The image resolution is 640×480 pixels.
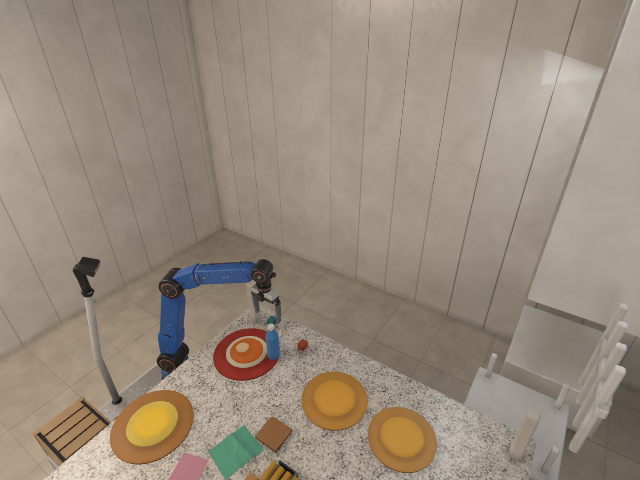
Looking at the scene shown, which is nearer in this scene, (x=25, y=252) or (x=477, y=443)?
(x=477, y=443)

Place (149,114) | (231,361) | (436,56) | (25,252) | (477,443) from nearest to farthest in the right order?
(477,443) < (231,361) < (436,56) < (25,252) < (149,114)

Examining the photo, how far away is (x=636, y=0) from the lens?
1392 mm

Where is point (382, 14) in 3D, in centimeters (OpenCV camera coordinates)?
(40.9, -147.6, 261.2)

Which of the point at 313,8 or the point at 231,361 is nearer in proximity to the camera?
the point at 231,361

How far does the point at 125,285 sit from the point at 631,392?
13.792ft

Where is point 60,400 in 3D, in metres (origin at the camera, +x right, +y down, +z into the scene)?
(-1.794, 1.110, 2.758)

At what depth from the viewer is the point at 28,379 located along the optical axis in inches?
114.50

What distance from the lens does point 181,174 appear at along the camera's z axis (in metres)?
3.98

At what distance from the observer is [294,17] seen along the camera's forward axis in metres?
2.98

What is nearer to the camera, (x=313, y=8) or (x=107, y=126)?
(x=313, y=8)

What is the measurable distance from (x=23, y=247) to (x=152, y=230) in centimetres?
109.3

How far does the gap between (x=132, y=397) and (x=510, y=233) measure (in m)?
2.71

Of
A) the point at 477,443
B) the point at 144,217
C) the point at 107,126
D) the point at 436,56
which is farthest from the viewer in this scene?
the point at 144,217

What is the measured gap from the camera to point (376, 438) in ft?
5.75

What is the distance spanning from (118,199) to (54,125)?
2.556 ft

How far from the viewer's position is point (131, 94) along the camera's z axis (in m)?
3.31

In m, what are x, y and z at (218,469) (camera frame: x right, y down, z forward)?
(-0.420, 0.950, 1.651)

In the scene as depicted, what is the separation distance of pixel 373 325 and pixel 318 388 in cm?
145.3

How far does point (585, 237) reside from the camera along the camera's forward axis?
1.83 meters

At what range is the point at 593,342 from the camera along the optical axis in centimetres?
250.7

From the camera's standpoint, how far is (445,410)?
1.87m

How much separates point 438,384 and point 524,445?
125.2cm
